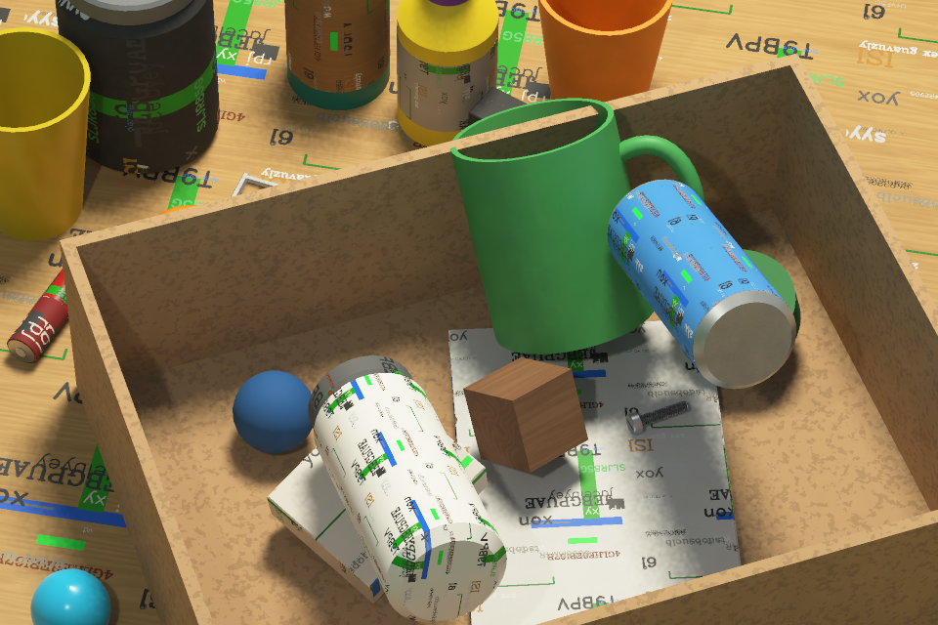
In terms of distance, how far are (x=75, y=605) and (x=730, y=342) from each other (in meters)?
0.347

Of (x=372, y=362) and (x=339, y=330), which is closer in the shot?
(x=372, y=362)

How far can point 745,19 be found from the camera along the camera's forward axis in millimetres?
2076

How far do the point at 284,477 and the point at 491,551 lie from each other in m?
0.206

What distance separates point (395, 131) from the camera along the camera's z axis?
201.9 centimetres

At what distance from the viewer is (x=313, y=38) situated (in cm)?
198.6

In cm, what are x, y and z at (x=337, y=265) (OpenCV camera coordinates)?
(-6.9, -2.5, 189.1)

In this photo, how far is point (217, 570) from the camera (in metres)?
1.829

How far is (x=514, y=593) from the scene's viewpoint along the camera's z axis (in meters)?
1.809

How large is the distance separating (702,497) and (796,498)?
0.052 meters

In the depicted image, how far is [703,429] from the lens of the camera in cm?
187.4

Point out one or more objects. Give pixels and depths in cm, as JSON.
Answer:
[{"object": "can", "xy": [702, 284], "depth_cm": 173.6}, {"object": "bolt", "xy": [653, 416], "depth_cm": 186.9}]

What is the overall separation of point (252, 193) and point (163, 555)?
0.207m

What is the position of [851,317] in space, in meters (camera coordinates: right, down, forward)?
(0.201, 0.003, 1.901)

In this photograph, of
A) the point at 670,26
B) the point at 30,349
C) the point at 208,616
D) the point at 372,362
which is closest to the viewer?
the point at 208,616

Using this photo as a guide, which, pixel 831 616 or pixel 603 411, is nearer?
pixel 831 616

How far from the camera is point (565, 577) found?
1815 millimetres

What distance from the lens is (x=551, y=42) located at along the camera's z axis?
6.472 feet
